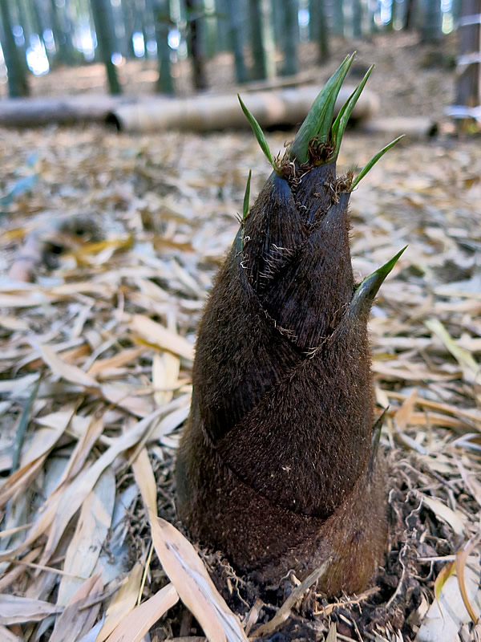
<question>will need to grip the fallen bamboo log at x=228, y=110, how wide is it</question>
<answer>Something like 9.6 centimeters.</answer>
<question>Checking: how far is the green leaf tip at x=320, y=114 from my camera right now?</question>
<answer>I'd say 27.8 centimeters.</answer>
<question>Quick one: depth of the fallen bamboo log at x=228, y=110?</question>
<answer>About 200.5 centimeters from the camera.</answer>
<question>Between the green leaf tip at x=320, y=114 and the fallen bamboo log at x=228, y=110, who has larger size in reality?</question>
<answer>the fallen bamboo log</answer>
